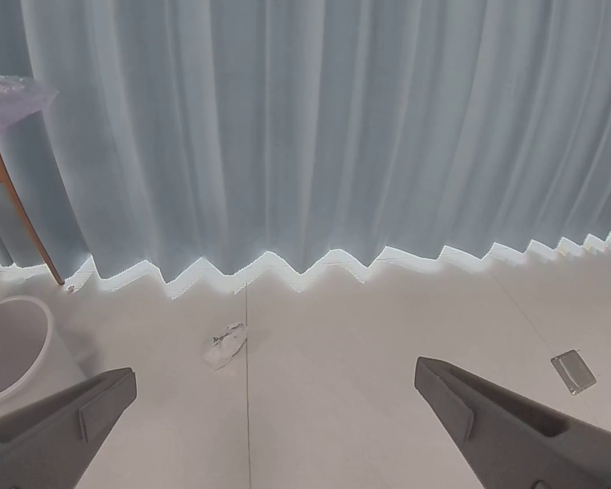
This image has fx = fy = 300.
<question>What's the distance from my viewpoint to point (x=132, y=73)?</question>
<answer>472 millimeters.</answer>
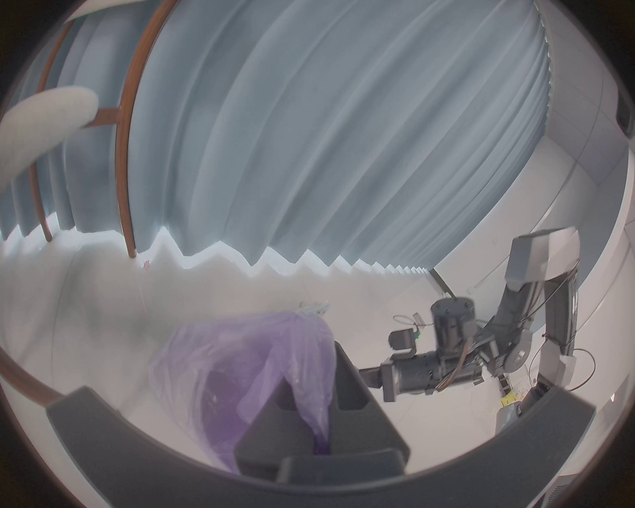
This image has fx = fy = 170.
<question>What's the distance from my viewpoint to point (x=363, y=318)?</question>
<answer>743 millimeters.</answer>
